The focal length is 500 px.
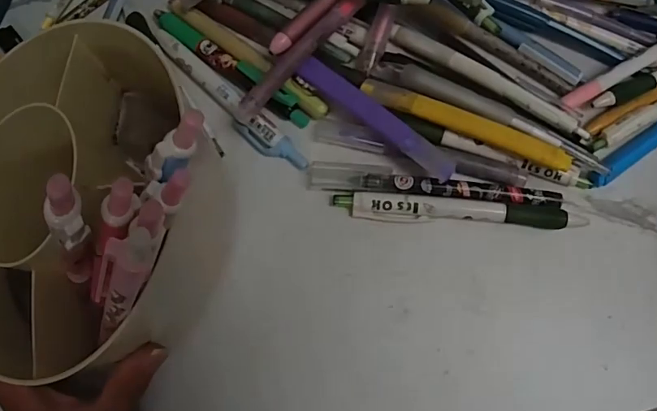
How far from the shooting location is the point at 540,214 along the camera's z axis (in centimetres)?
25.6

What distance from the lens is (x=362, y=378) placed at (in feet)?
0.83

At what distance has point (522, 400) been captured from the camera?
244 mm

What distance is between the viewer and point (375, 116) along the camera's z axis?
25.9 cm

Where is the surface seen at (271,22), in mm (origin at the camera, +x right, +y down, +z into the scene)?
(-40, -106, 281)

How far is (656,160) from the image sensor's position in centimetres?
27.0

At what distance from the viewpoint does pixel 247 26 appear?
29.1cm

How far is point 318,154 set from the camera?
0.28m

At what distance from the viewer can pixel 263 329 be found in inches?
10.27

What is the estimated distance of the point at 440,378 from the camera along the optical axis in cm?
25.1
